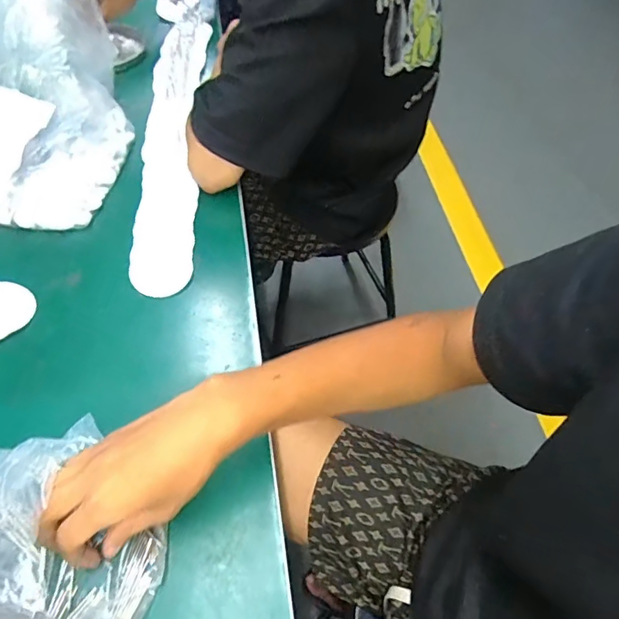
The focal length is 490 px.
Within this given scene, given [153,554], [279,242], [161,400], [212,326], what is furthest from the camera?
[279,242]

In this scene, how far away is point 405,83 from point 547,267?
45.2 centimetres

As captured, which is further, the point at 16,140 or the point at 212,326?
the point at 16,140

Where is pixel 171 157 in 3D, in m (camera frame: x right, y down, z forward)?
(-0.171, -0.186, 0.606)

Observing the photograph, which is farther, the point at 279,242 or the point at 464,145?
the point at 464,145

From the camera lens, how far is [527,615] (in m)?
0.318

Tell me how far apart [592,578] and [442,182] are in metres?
1.673

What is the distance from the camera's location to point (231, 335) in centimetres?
47.1

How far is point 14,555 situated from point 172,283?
0.909 ft

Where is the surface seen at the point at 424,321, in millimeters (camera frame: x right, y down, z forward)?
(96, 11, 420)

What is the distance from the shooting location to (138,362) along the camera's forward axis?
17.35 inches

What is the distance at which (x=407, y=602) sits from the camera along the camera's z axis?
18.67 inches

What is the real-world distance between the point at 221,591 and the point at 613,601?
0.241 meters

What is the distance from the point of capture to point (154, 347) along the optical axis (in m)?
0.453

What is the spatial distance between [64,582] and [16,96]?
520 mm

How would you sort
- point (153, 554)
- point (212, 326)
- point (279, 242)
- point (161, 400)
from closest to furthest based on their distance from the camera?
point (153, 554), point (161, 400), point (212, 326), point (279, 242)

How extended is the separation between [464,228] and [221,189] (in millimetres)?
1476

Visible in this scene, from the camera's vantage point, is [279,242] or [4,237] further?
[279,242]

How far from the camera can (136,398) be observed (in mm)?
415

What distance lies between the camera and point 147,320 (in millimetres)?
474

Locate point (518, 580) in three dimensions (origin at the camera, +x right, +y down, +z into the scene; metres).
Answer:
(0.142, 0.187, 0.334)

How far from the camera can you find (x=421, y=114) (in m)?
0.784

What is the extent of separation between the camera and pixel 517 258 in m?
2.137
